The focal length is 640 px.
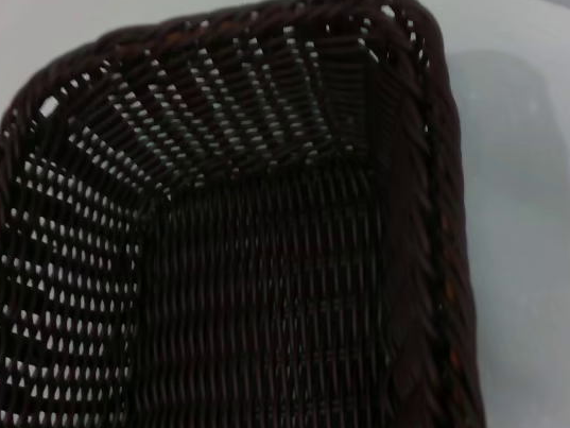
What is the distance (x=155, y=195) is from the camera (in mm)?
381

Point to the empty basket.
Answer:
(246,273)

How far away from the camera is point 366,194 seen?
1.089ft

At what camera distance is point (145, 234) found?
38.0 cm

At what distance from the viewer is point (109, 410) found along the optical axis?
33.6 cm

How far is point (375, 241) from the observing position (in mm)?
321
